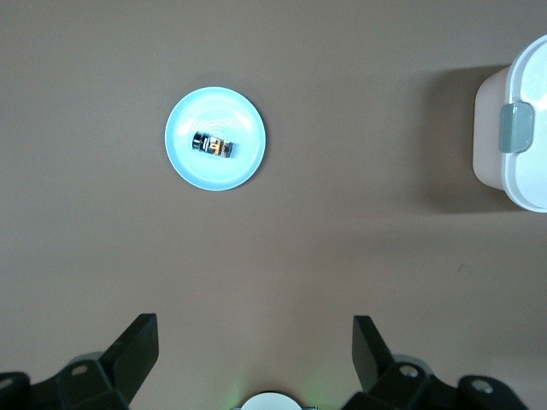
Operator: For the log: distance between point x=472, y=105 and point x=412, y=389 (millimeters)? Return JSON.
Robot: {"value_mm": 614}
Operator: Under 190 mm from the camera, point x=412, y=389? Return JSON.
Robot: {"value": true}
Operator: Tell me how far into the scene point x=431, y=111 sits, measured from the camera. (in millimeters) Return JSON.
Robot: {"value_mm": 582}
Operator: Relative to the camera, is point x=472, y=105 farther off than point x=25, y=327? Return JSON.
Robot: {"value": false}
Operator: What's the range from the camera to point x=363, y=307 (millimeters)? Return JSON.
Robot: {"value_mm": 656}
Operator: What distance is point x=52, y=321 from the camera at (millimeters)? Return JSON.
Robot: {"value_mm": 705}
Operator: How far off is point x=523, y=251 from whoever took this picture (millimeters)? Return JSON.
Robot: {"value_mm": 615}
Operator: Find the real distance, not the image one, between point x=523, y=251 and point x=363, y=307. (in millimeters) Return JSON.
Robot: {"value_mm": 315}
